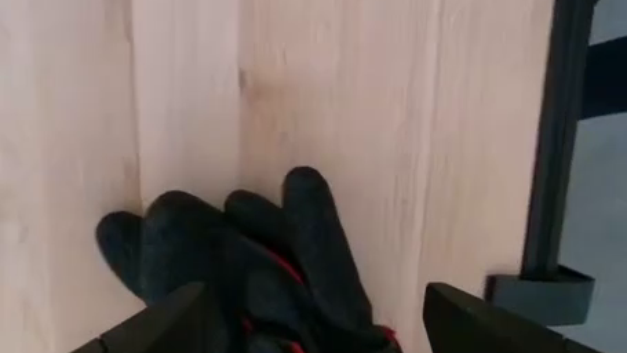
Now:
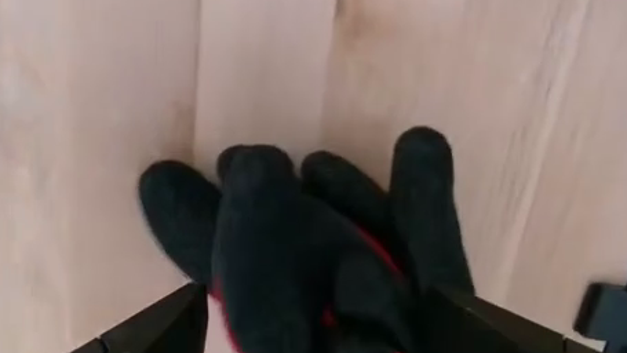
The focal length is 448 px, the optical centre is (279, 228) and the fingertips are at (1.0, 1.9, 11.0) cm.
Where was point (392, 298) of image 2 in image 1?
[291, 303]
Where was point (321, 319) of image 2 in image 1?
[240, 323]
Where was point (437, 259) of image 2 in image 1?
[321, 270]
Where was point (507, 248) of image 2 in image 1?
[409, 253]
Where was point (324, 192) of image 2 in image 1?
[238, 223]
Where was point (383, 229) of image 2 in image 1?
[284, 248]
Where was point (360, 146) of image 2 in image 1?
[272, 182]
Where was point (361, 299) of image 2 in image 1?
[265, 305]
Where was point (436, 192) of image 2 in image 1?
[313, 218]
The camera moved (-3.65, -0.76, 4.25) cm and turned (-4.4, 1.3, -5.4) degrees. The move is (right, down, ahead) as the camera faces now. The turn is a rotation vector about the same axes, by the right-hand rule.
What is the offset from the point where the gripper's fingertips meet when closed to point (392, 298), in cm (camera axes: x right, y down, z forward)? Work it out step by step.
Same point in image 1: (291, 303)
Lens distortion: small
Corrected for the turn = (291, 303) rotated by (4.4, -1.3, 5.4) degrees = (275, 268)
Shift in x = 275 - 392 = -117 px
Pixels from centre = 275 - 279 = -4 px
Depth = (focal length * move right - pixels from centre * move ahead) / shift = (448 * (-3.65) - (-4) * 4.25) / (-117) = (-1635.2 - (-17)) / (-117) = -1618.2 / (-117) = 13.8 cm
Right of the camera = (x - centre x) * depth / focal length = (392 - 279) * 13.8 / 448 = 3.5 cm
Down from the camera = (y - centre y) * depth / focal length = (298 - 228) * 13.8 / 448 = 2.2 cm
From the fingertips = (right, down, depth) - fingertips = (3.5, 2.2, 13.8) - (1.0, 1.9, 11.0) = (2.5, 0.3, 2.8) cm
Would closing now pinch that exact spot? no
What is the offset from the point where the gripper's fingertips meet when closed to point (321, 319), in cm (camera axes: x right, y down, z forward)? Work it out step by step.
Same point in image 1: (240, 323)
Lens distortion: small
Corrected for the turn = (240, 323) rotated by (4.4, -1.3, 5.4) degrees = (223, 283)
Shift in x = 223 - 321 = -98 px
Pixels from centre = 223 - 279 = -56 px
Depth = (focal length * move right - pixels from centre * move ahead) / shift = (448 * (-3.65) - (-56) * 4.25) / (-98) = (-1635.2 - (-238)) / (-98) = -1397.2 / (-98) = 14.3 cm
Right of the camera = (x - centre x) * depth / focal length = (321 - 279) * 14.3 / 448 = 1.3 cm
Down from the camera = (y - centre y) * depth / focal length = (319 - 228) * 14.3 / 448 = 2.9 cm
From the fingertips = (right, down, depth) - fingertips = (1.3, 2.9, 14.3) - (1.0, 1.9, 11.0) = (0.3, 1.0, 3.3) cm
Would closing now pinch that exact spot? no
